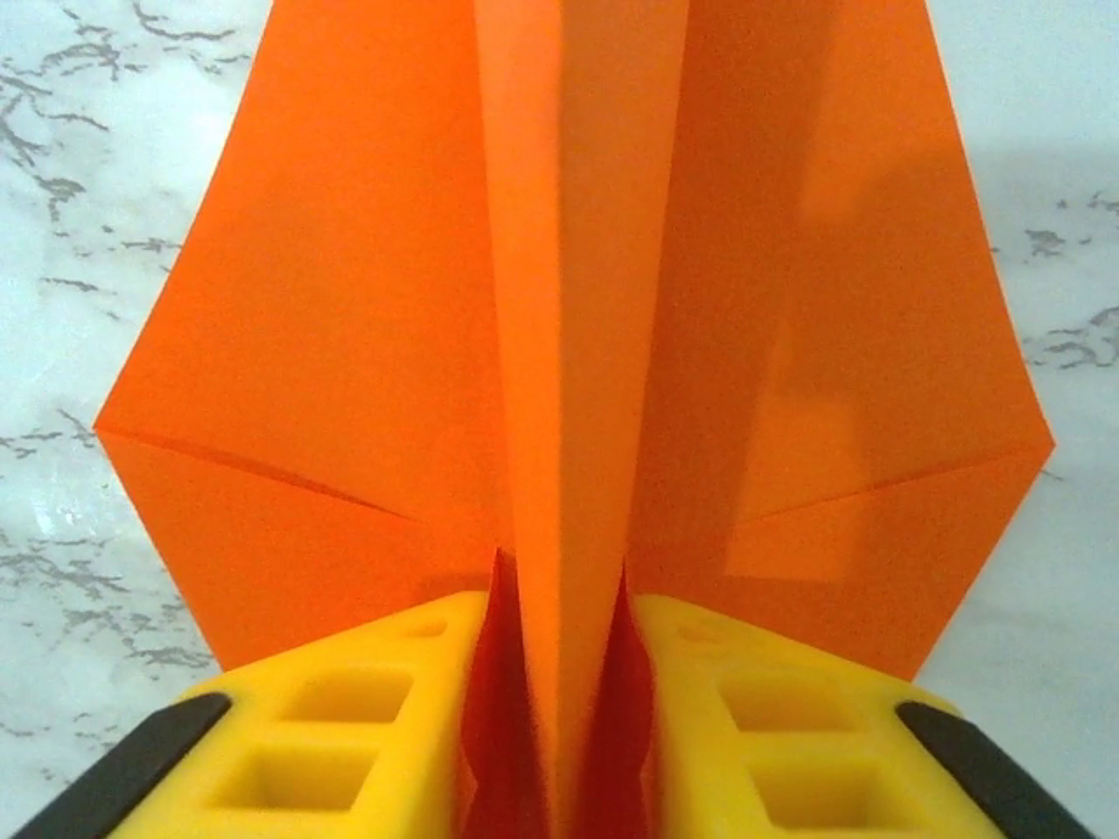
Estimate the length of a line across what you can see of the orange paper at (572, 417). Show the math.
True span ≈ 12.6 cm
Endpoints: (102, 417), (1039, 417)
Span in pixels = 1039 - 102 = 937 px
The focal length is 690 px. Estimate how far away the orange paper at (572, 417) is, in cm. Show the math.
Distance = focal length × true span / span in pixels = 690 × 12.6 / 937 = 9.3 cm
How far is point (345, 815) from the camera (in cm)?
4.9
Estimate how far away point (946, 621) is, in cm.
9.2
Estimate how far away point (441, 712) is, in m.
0.06
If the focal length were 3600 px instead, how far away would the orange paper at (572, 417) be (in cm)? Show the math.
Distance = focal length × true span / span in pixels = 3600 × 12.6 / 937 = 48.4 cm
